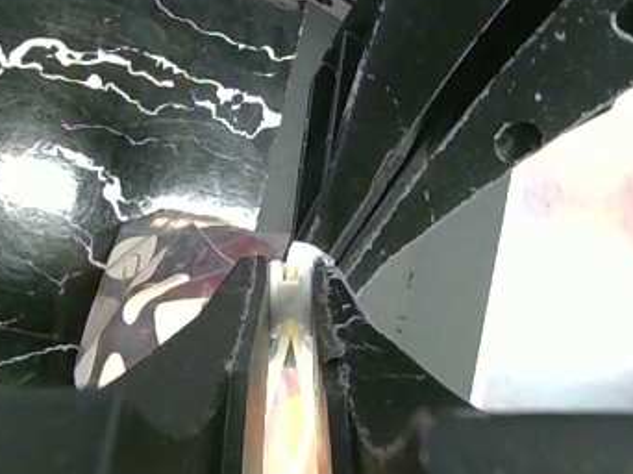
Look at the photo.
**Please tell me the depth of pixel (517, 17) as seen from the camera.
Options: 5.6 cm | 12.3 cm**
12.3 cm

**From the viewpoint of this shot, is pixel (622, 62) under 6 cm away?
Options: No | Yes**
No

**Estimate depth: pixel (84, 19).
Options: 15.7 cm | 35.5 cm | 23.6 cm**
35.5 cm

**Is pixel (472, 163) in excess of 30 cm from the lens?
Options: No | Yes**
No

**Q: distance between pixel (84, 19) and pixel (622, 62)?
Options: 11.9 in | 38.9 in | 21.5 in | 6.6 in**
11.9 in

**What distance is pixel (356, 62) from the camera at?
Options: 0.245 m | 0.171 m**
0.171 m

